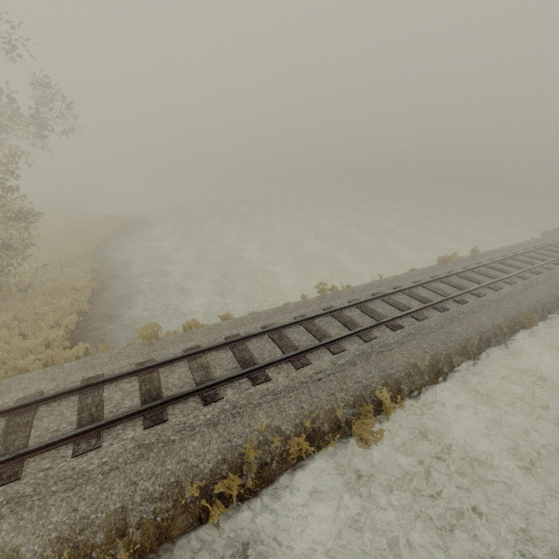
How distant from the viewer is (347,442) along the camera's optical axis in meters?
7.27

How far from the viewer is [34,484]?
18.1 ft

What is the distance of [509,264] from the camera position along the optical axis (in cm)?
1650

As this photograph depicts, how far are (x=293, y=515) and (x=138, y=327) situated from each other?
896 cm

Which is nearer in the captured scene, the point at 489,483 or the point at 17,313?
the point at 489,483

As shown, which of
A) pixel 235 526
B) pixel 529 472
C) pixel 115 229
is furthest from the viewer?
pixel 115 229

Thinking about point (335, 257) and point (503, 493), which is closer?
point (503, 493)

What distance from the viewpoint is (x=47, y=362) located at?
929 centimetres

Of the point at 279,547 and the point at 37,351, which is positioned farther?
the point at 37,351

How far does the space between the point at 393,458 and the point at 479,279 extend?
11666 mm

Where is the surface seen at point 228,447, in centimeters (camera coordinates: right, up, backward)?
(-116, -383, -637)

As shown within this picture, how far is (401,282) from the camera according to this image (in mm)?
14242

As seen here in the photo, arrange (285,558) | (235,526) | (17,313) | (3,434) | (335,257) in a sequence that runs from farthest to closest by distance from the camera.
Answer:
(335,257)
(17,313)
(3,434)
(235,526)
(285,558)

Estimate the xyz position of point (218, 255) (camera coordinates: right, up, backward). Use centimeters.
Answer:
(-438, 173, -2016)

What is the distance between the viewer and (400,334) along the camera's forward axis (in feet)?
33.2

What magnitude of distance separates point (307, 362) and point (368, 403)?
2027 millimetres

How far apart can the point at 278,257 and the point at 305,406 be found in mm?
13936

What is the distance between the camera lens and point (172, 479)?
227 inches

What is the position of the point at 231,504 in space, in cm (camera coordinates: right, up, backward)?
(-100, -471, -586)

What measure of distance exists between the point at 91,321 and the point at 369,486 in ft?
38.9

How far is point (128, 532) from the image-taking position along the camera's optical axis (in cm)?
514
